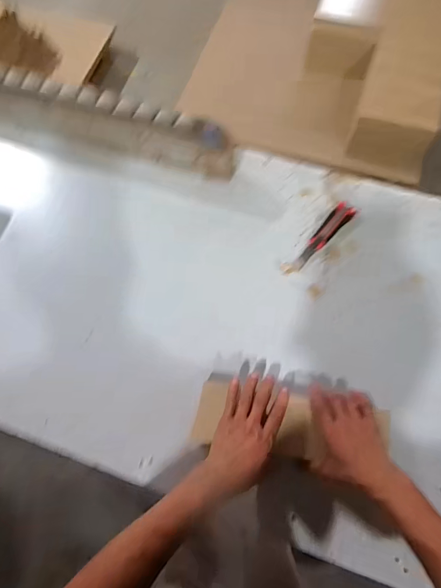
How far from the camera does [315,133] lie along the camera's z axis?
2.084m

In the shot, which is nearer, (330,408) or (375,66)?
(330,408)

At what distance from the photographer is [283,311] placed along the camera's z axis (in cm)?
72.5

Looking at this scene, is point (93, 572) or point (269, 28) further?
point (269, 28)

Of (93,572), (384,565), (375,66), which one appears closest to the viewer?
(93,572)

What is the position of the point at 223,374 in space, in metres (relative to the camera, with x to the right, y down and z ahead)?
(0.006, 0.144, 0.637)

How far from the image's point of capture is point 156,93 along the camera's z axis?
7.220 ft

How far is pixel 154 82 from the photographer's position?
217.2 centimetres

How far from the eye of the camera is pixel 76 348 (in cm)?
68.4

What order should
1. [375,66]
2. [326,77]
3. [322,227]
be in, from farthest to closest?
[326,77], [375,66], [322,227]

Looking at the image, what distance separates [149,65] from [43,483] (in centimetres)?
226.9

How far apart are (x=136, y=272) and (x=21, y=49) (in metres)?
1.654

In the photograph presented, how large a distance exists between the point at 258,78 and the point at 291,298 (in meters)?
2.083

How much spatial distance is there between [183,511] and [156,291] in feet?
1.397

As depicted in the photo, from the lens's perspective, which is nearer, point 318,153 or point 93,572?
point 93,572

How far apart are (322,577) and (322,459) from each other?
3.059 feet

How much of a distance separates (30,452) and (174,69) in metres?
2.199

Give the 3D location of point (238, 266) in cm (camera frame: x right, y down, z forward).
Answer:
(3.8, -5.8, 75.6)

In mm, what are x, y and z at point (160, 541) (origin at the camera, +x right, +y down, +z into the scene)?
(-71, 294, 421)

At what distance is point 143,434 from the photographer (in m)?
0.705

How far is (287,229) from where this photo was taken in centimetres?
73.1

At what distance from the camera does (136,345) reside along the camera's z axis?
2.407ft

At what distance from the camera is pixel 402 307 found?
69.1 centimetres
